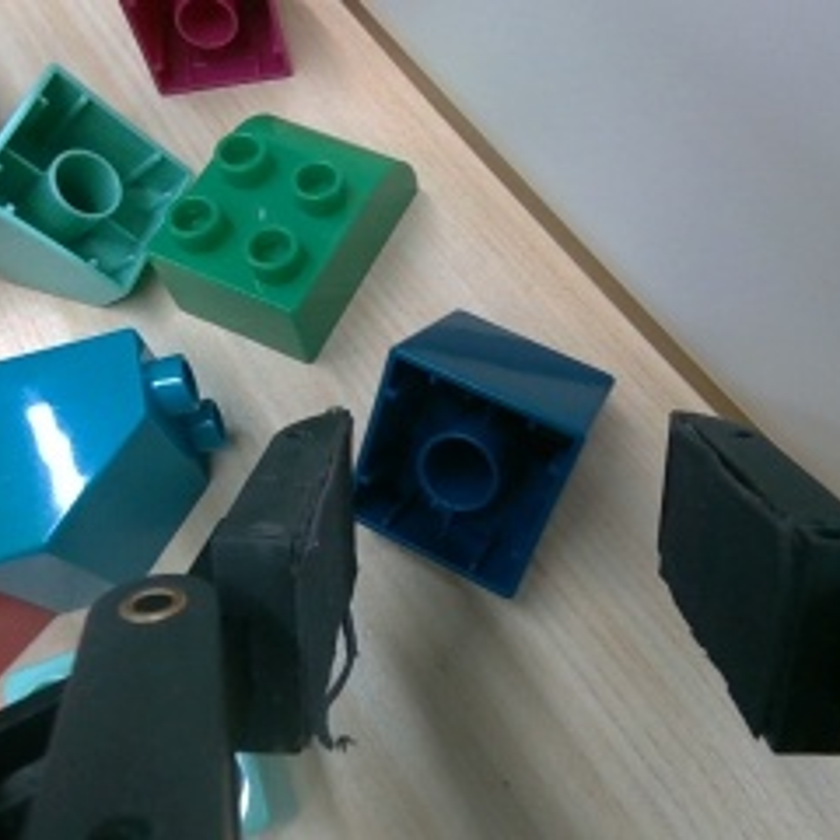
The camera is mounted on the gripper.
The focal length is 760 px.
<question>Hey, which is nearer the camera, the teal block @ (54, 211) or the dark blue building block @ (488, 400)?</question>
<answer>The dark blue building block</answer>
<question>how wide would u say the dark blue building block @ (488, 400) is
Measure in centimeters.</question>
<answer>~3.0 cm</answer>
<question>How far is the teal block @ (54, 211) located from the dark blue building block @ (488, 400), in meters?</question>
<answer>~0.092 m</answer>
